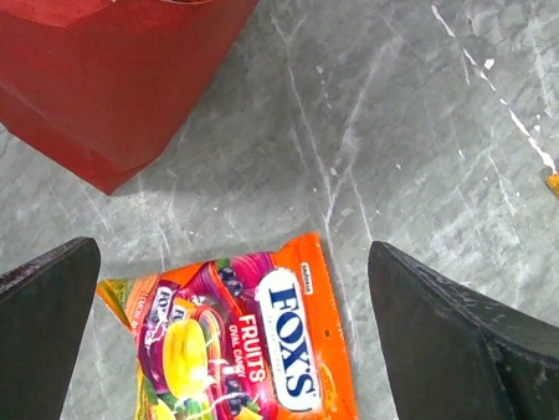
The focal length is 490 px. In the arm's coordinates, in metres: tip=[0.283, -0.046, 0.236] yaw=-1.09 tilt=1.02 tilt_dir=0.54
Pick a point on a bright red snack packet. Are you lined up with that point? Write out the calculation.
Bright red snack packet: at (240, 334)
Where the gripper would land if lowered straight down: (288, 262)
Error right in the image ≈ -0.033 m
Error up in the image ≈ -0.049 m
Image right, in the arm's axes = (cos(yaw), sin(yaw)) = (cos(-1.09), sin(-1.09)) = (0.462, -0.887)
Image up, in the arm's axes = (-sin(yaw), cos(yaw)) = (0.887, 0.462)
Move = error right × image right + error up × image up = -0.033 × (0.462, -0.887) + (-0.049) × (0.887, 0.462) = (-0.059, 0.007) m
Target = tip + move = (0.283, -0.046) + (-0.059, 0.007) = (0.224, -0.039) m
Distance to move = √((-0.059)² + 0.007²) = 0.059 m
Lined up (within 0.02 m)? 0.059 ≥ 0.02, so no
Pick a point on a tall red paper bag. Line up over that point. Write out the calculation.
Tall red paper bag: at (93, 78)
Where the gripper would land if lowered straight down: (288, 262)
Error right in the image ≈ -0.066 m
Error up in the image ≈ 0.070 m
Image right, in the arm's axes = (cos(yaw), sin(yaw)) = (cos(-1.09), sin(-1.09)) = (0.462, -0.887)
Image up, in the arm's axes = (-sin(yaw), cos(yaw)) = (0.887, 0.462)
Move = error right × image right + error up × image up = -0.066 × (0.462, -0.887) + 0.070 × (0.887, 0.462) = (0.032, 0.091) m
Target = tip + move = (0.283, -0.046) + (0.032, 0.091) = (0.315, 0.045) m
Distance to move = √(0.032² + 0.091²) = 0.096 m
Lined up already (within 0.02 m)? 0.096 ≥ 0.02, so no
